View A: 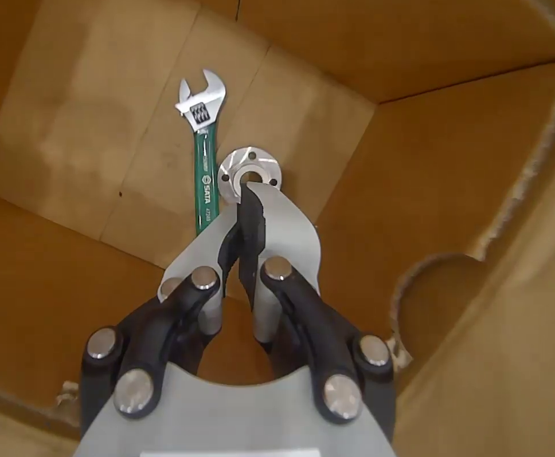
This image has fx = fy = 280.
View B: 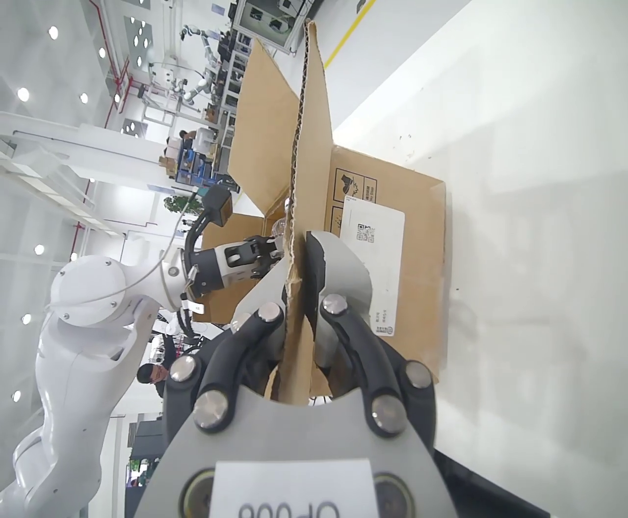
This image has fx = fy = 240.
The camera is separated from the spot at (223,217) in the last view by 35.7 centimeters.
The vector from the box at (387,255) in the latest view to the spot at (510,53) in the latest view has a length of 28.5 centimeters.
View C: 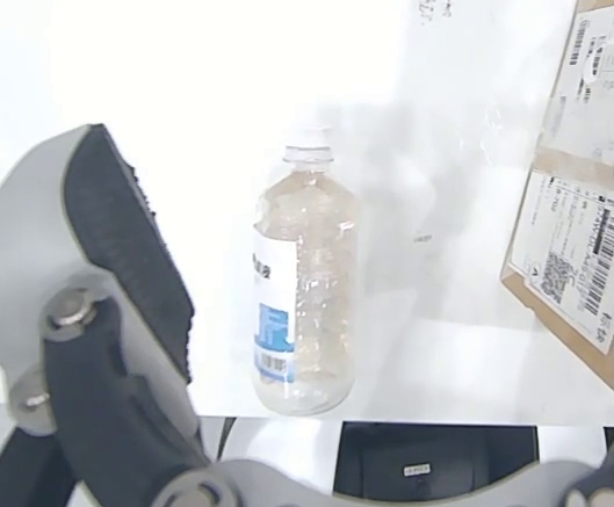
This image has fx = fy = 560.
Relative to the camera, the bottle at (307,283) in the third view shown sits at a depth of 35.2 centimeters.
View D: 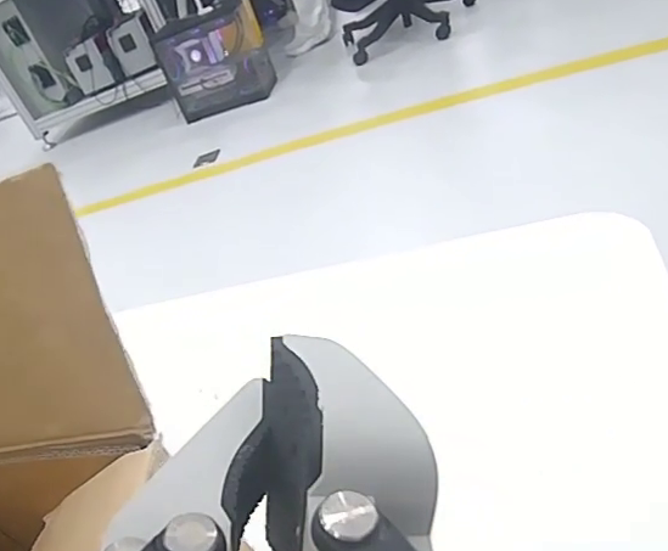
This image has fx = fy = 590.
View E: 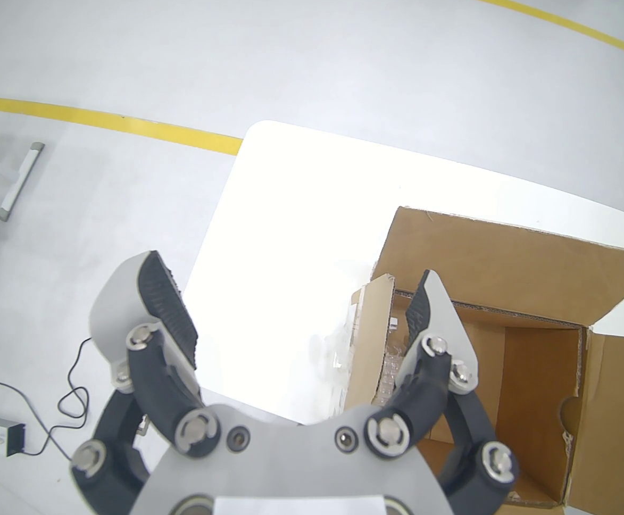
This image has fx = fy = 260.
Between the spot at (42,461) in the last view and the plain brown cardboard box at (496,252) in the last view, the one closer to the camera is the plain brown cardboard box at (496,252) in the last view.
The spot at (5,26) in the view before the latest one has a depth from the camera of 329.8 centimeters.
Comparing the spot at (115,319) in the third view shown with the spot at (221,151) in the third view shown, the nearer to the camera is the spot at (115,319) in the third view shown.
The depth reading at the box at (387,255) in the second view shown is 22.4 centimeters.
